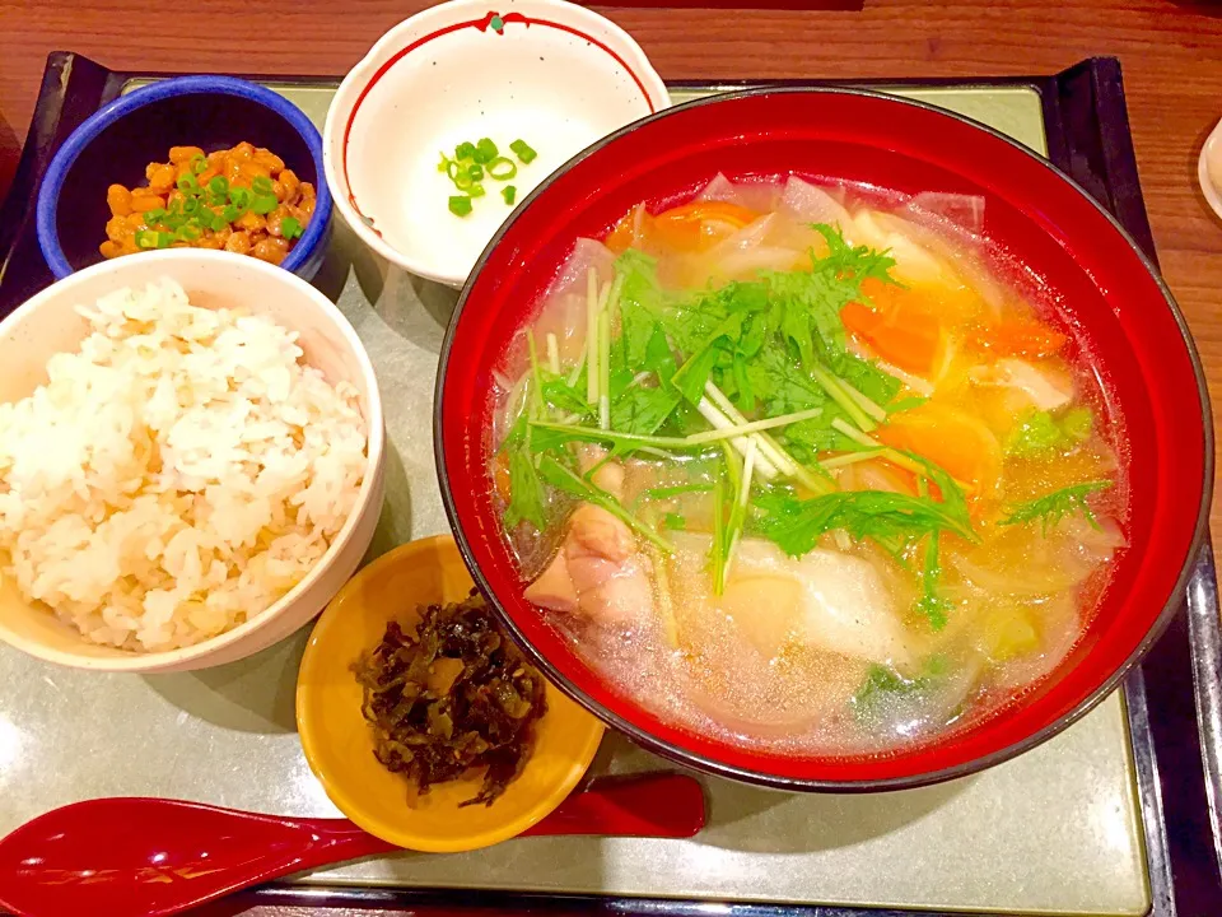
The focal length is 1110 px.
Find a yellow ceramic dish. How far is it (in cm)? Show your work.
Position in the image: (355, 740)
Edges: (332, 600), (508, 837)
Apparent span = √((508 - 332)² + (837 - 600)²) = 295 px
Real span ≈ 8.2 cm
Depth = focal length · real span / apparent span = 1110 · 8.2 / 295 = 30.9 cm
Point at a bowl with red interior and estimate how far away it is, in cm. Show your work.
Position in the image: (824, 440)
Edges: (448, 350), (1199, 529)
Apparent span = √((1199 - 448)² + (529 - 350)²) = 772 px
Real span ≈ 20.0 cm
Depth = focal length · real span / apparent span = 1110 · 20.0 / 772 = 28.8 cm
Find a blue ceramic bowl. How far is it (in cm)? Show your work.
Position in the image: (152, 140)
Edges: (40, 189), (317, 130)
Apparent span = √((317 - 40)² + (189 - 130)²) = 283 px
Real span ≈ 9.8 cm
Depth = focal length · real span / apparent span = 1110 · 9.8 / 283 = 38.4 cm
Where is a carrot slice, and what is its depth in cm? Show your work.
Position in the image: (947, 442)
Edges: (891, 418), (1001, 466)
Apparent span = √((1001 - 891)² + (466 - 418)²) = 120 px
Real span ≈ 3.1 cm
Depth = focal length · real span / apparent span = 1110 · 3.1 / 120 = 28.7 cm
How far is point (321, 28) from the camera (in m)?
0.442
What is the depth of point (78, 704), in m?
0.340
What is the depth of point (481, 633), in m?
0.318
